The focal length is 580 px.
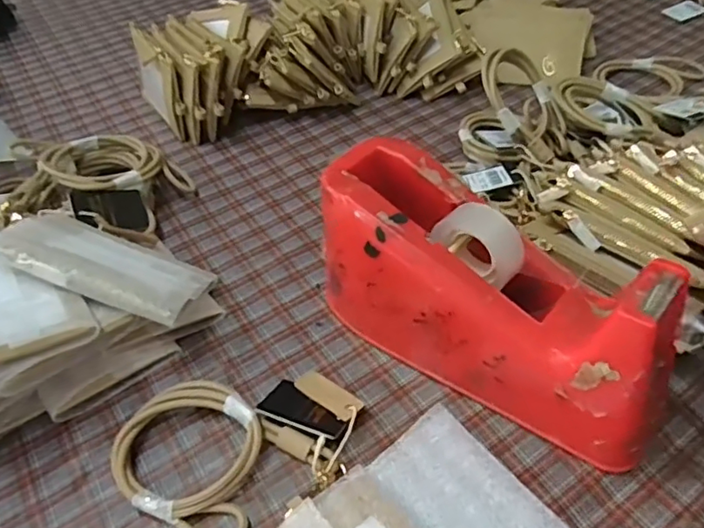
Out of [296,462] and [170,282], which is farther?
[170,282]

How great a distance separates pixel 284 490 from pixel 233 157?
30.8 cm

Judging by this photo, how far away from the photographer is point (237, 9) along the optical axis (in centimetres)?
54.6

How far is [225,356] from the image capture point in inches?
14.35

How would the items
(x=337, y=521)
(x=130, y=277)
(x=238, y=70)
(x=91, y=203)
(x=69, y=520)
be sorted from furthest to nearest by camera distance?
(x=238, y=70), (x=91, y=203), (x=130, y=277), (x=69, y=520), (x=337, y=521)

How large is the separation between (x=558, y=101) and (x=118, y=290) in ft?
1.16

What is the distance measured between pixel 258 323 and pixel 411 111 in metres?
0.27

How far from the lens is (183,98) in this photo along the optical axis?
1.674 feet

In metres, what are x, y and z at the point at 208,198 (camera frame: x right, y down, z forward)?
(-0.116, -0.054, 0.477)

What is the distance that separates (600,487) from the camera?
28.4 cm

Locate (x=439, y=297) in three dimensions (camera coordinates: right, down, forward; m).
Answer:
(0.045, 0.017, 0.296)

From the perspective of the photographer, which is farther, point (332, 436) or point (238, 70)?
point (238, 70)

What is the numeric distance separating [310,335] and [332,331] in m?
0.01

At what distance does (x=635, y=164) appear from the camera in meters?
0.37

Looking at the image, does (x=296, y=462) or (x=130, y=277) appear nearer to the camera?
(x=296, y=462)

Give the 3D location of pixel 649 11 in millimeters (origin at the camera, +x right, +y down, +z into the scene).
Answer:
(331, -280, 626)

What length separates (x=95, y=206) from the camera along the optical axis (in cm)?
41.9

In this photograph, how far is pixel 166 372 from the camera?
1.182 ft

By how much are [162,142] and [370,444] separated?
359 millimetres

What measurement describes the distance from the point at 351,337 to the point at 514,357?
0.11m

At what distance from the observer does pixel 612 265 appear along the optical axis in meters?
0.33

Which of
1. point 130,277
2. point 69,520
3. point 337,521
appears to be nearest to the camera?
point 337,521

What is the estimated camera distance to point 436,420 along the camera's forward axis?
1.000 feet
